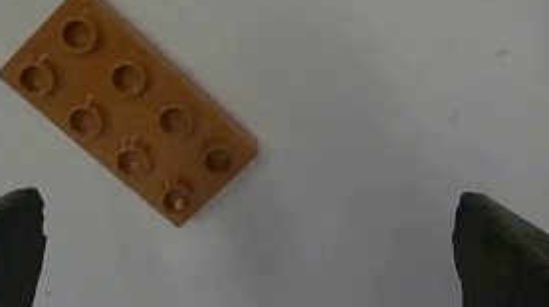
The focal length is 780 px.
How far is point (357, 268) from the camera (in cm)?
23.1
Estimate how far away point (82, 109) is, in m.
0.202
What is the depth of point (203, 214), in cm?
22.2
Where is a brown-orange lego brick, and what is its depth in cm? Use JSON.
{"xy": [96, 78], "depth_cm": 20.1}
